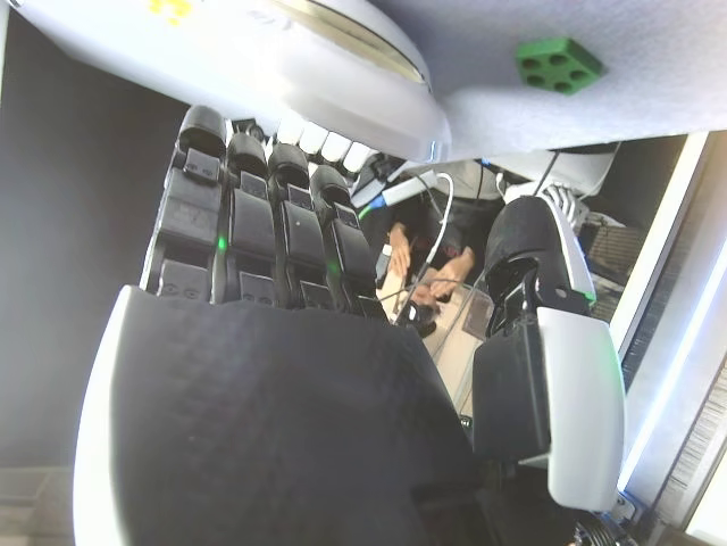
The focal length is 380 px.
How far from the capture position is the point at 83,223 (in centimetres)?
85.6

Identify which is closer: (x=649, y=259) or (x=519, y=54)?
(x=519, y=54)

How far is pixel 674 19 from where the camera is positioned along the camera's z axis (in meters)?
0.184

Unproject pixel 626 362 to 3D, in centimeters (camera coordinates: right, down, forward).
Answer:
(32.0, 7.9, 47.1)

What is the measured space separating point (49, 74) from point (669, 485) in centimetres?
115.0

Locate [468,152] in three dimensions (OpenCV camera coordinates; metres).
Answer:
(0.127, -0.197, 0.504)

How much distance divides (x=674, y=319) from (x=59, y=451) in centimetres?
138.4

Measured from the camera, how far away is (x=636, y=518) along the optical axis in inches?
15.84

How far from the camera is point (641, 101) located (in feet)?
0.856

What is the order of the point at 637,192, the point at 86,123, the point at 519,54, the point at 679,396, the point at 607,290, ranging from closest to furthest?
the point at 519,54, the point at 679,396, the point at 86,123, the point at 637,192, the point at 607,290

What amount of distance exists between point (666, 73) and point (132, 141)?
1.019 m

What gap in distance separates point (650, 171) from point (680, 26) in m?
1.099

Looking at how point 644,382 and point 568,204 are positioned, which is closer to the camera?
point 644,382

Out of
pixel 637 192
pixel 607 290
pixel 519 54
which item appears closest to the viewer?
pixel 519 54

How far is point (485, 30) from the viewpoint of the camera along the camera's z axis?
0.243 m

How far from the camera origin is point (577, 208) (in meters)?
1.022

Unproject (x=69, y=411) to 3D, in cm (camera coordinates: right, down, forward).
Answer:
(-80.3, 29.4, 97.2)

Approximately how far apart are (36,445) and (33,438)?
0.086 feet

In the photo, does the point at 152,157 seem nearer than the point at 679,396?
No

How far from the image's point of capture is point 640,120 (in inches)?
11.21

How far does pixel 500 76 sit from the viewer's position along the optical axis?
294 mm

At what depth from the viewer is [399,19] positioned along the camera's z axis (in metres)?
0.263

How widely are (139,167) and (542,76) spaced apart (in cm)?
95.7
